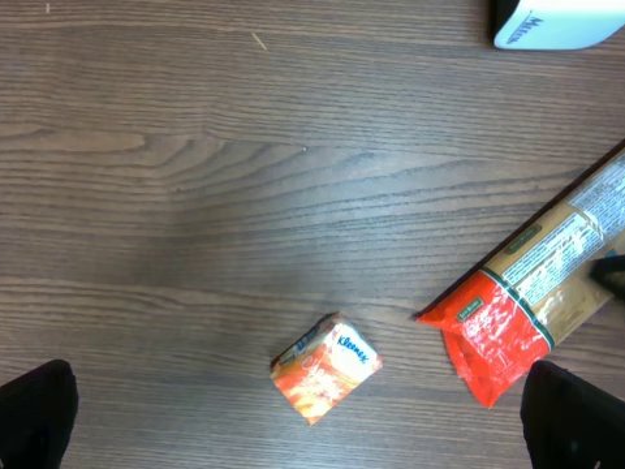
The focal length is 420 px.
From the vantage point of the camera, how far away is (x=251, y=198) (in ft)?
1.13

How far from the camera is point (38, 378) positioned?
0.261 feet

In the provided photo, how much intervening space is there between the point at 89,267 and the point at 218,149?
5.68 inches

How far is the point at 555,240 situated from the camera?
0.34 metres

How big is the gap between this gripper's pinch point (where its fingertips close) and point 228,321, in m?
0.26

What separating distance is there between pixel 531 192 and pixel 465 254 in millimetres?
76

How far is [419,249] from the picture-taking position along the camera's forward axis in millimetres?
355

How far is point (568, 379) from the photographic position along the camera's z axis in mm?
80

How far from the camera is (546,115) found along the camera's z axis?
359 mm

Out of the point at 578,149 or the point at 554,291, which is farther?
the point at 578,149

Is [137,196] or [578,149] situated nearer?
[137,196]

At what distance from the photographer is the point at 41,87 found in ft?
1.09

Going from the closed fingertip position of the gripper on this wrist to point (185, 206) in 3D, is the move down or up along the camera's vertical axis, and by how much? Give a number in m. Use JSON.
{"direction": "up", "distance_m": 0.057}

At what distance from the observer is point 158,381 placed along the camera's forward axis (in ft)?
1.13

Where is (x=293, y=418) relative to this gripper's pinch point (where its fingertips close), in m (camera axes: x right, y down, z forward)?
(-0.011, 0.120, 0.257)

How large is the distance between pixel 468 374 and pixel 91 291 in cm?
31.6

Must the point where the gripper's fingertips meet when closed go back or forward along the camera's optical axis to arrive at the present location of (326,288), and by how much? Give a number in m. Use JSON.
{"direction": "forward", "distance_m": 0.256}

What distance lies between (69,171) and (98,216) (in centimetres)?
4.4

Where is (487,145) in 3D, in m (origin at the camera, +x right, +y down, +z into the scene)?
(0.145, -0.074, 0.357)

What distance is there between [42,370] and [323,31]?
1.092 ft

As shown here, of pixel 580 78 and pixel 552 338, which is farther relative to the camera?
pixel 580 78

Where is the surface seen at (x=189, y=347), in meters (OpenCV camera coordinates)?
(-0.102, 0.093, 0.345)

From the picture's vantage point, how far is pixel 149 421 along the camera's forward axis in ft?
1.13

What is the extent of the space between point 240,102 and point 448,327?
0.801ft

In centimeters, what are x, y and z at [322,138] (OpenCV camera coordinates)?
(0.8, -7.8, 34.8)
